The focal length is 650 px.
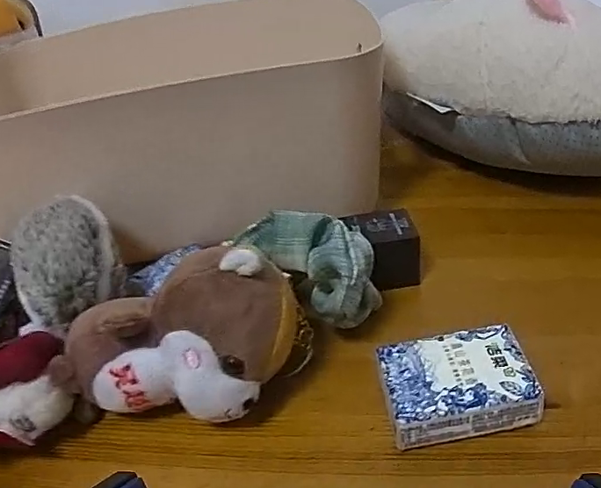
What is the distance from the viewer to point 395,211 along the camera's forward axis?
365 mm

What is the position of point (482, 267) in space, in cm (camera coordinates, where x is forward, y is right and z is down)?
(36.7, 10.4, 1.2)

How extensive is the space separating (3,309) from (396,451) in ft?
0.68

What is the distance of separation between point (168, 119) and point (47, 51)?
0.787 feet

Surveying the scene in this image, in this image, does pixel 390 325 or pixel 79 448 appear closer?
pixel 79 448

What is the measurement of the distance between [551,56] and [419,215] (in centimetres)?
13.3

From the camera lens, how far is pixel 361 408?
28.7 cm

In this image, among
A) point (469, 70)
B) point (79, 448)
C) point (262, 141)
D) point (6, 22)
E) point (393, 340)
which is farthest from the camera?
point (6, 22)

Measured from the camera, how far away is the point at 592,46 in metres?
0.36

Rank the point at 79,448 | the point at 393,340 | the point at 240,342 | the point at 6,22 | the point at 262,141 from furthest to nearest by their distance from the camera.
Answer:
1. the point at 6,22
2. the point at 262,141
3. the point at 393,340
4. the point at 79,448
5. the point at 240,342

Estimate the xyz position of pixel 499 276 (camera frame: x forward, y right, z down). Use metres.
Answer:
(0.359, 0.112, 0.017)

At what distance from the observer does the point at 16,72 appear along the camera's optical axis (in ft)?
1.64

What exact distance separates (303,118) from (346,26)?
0.566 ft

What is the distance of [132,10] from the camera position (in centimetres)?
66.5

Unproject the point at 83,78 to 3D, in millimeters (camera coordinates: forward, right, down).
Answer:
(523, -184, -142)

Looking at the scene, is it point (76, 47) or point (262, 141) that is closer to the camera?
point (262, 141)

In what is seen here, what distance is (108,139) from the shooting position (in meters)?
0.35

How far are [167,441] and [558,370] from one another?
0.19 m

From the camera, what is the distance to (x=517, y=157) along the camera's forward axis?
1.338 ft

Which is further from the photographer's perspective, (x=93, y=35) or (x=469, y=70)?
(x=93, y=35)

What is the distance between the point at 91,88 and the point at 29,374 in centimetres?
32.7

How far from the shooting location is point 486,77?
397mm

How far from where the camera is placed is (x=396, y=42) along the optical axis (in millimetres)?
471
